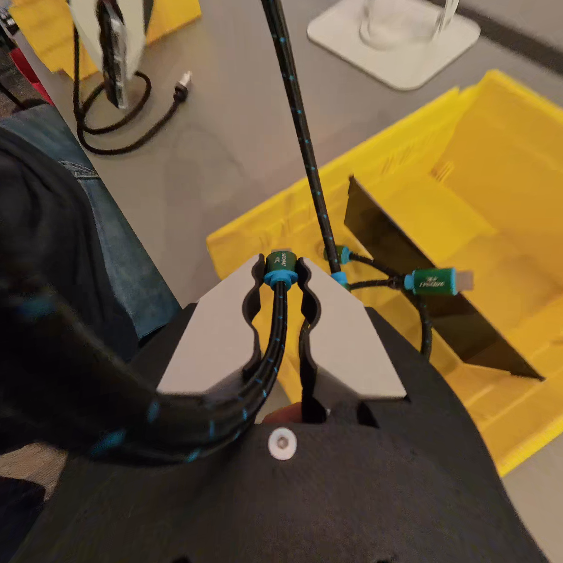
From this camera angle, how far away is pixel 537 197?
215 mm

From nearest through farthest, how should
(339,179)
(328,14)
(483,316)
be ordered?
1. (483,316)
2. (339,179)
3. (328,14)

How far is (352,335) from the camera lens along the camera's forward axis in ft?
0.27

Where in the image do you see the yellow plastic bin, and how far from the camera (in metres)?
(487, 152), 0.231 metres

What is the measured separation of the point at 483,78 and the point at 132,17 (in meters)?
0.39

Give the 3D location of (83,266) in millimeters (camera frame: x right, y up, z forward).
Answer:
(-264, 20, 315)

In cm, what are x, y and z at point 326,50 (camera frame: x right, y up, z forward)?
(7.3, 37.3, 38.1)

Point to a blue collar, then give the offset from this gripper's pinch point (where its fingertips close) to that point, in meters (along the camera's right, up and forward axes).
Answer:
(281,277), offset (-0.001, -0.013, -0.029)

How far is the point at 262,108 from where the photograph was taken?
35.9 centimetres

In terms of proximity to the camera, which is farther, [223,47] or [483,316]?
[223,47]

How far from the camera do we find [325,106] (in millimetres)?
346

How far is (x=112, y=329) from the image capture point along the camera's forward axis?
35.2 centimetres

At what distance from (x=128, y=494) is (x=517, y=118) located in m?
0.33

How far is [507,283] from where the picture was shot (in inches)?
9.55

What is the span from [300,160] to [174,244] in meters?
0.20

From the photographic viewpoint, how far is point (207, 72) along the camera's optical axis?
0.40m

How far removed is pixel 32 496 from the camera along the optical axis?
234mm

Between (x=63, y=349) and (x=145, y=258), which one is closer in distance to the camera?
(x=63, y=349)

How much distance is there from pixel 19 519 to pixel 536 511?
43.9cm
